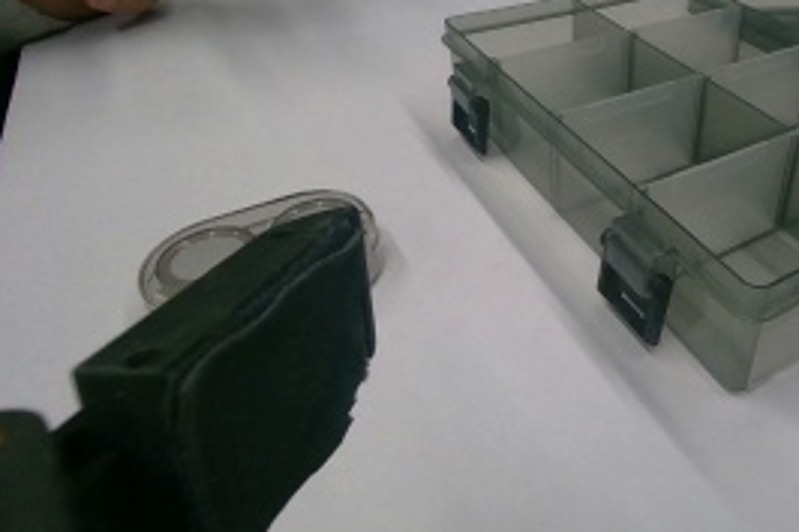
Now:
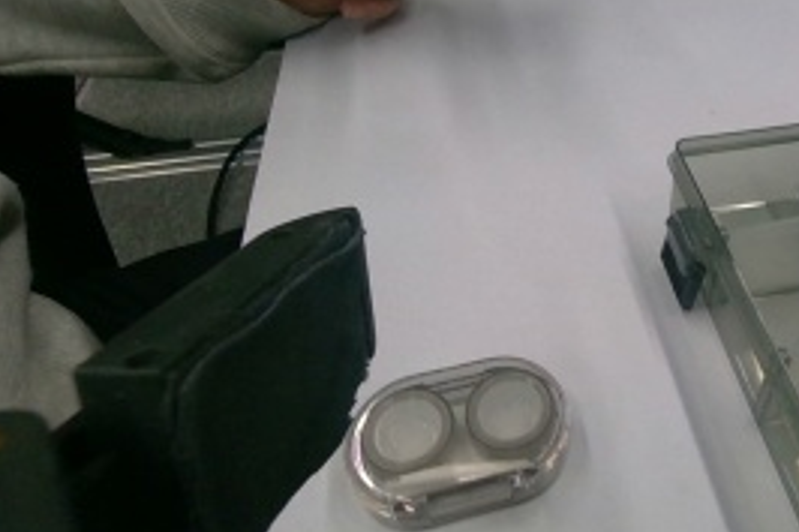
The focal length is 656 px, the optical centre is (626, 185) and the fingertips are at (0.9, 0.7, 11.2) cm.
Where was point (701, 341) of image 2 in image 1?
[501, 176]
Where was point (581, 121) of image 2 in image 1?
[362, 60]
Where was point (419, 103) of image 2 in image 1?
[189, 70]
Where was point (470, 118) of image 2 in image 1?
[247, 74]
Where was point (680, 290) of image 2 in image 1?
[471, 135]
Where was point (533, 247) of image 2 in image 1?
[327, 142]
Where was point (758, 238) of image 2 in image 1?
[529, 60]
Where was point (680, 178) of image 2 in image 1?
[456, 47]
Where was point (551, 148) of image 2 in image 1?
[335, 80]
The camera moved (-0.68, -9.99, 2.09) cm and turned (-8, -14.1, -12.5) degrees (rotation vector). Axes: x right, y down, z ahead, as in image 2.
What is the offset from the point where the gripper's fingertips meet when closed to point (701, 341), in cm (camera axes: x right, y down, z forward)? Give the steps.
Match in image 1: (501, 176)
Lens distortion: small
Corrected for the turn = (501, 176) rotated by (8, 14.1, 12.5) degrees = (677, 75)
Shift in y = 75 − 341 = -266 px
Pixels from centre = 75 − 185 = -110 px
Depth = (focal length × move down − pixels from centre × move ahead) / shift = (656 × (-9.99) − (-110) × 2.09) / (-266) = (-6553.44 − (-229.9)) / (-266) = -6323.54 / (-266) = 23.8 cm
Right of the camera = (x − centre x) × depth / focal length = (701 − 626) × 23.8 / 656 = 2.7 cm
Down from the camera = (y − centre y) × depth / focal length = (341 − 185) × 23.8 / 656 = 5.7 cm
Offset = (right, down, depth) − fingertips = (2.7, 5.7, 23.8) − (0.9, 0.7, 11.2) = (1.8, 5.0, 12.6) cm
Between the fingers? no
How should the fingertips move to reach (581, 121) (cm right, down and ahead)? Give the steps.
Match in image 1: (362, 60)
Lens distortion: small
Corrected for the turn = (362, 60) rotated by (8, 14.1, 12.5) degrees = (570, -64)
Shift in y = -64 − 121 = -185 px
Pixels from centre = -64 − 185 = -249 px
Depth = (focal length × move down − pixels from centre × move ahead) / shift = (656 × (-9.99) − (-249) × 2.09) / (-185) = (-6553.44 − (-520.41)) / (-185) = -6033.03 / (-185) = 32.6 cm
Right of the camera = (x − centre x) × depth / focal length = (581 − 626) × 32.6 / 656 = -2.2 cm
Down from the camera = (y − centre y) × depth / focal length = (121 − 185) × 32.6 / 656 = -3.2 cm
Offset = (right, down, depth) − fingertips = (-2.2, -3.2, 32.6) − (0.9, 0.7, 11.2) = (-3.1, -3.9, 21.4) cm
Between the fingers? no
